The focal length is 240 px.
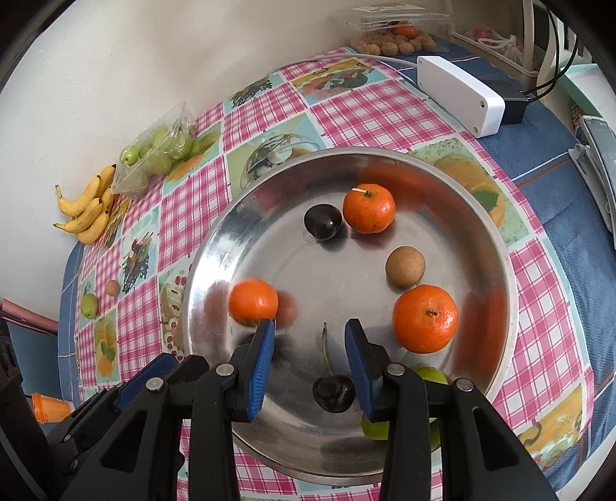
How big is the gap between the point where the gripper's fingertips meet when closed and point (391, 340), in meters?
0.056

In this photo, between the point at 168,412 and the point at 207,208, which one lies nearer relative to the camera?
the point at 168,412

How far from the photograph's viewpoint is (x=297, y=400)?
147mm

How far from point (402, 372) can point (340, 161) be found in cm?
15.0

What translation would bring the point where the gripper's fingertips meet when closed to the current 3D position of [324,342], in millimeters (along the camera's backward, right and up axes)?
(-26, 11, -17)

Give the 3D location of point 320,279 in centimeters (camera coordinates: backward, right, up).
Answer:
(-17.1, 1.0, -1.1)

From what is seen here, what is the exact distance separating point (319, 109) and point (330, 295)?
0.217m

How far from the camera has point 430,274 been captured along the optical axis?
142 millimetres

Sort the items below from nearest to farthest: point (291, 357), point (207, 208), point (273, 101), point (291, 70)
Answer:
1. point (291, 357)
2. point (207, 208)
3. point (273, 101)
4. point (291, 70)

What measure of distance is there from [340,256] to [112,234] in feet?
1.444

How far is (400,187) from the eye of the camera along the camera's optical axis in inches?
6.11

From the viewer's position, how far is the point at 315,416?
0.455 feet

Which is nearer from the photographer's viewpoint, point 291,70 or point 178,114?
point 291,70

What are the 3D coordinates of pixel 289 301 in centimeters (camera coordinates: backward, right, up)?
(-17.4, -1.3, -2.8)

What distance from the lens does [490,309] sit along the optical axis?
106 millimetres

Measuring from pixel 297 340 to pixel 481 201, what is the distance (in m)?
0.178

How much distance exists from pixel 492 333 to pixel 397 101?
0.796 ft

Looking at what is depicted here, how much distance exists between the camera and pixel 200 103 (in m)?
0.336

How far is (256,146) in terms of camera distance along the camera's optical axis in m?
0.249

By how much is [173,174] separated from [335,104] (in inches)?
10.10

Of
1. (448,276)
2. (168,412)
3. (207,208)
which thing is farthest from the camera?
(207,208)

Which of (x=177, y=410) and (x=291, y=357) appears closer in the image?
(x=177, y=410)

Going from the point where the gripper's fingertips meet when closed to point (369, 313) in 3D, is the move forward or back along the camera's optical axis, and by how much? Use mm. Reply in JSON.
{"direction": "forward", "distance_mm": 22}

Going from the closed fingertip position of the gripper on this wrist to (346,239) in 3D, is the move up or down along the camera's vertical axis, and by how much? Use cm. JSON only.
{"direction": "up", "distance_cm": 5.5}

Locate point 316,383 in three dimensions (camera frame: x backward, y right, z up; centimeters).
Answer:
(-13.4, 0.6, -7.4)

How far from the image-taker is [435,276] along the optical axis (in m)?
0.141

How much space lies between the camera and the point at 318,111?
233mm
